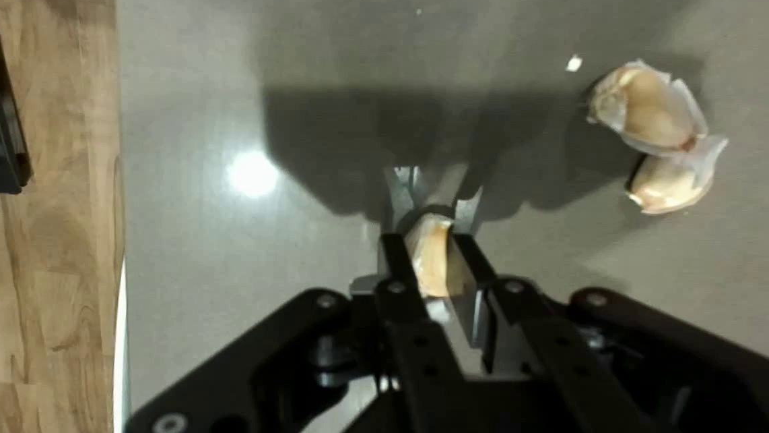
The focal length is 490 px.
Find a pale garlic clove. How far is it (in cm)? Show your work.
Position in the image: (662, 190)
Opposite edges: (658, 213), (679, 164)
Size in the image = √((679 - 658)² + (213 - 164)²) = 53 px
Real size ≈ 1.8 cm
Distance from the camera = focal length · real size / size in the image = 490 · 1.8 / 53 = 16.6 cm
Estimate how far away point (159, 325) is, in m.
0.194
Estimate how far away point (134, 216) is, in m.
0.173
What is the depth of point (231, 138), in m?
0.162
